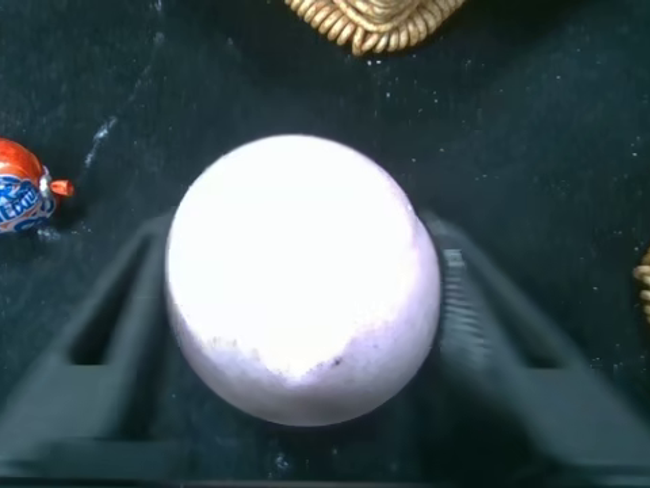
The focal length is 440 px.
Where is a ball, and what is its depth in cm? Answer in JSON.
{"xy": [301, 265], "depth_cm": 8.1}
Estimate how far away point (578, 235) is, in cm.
13.0
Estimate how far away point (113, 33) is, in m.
0.142
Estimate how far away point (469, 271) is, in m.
0.096
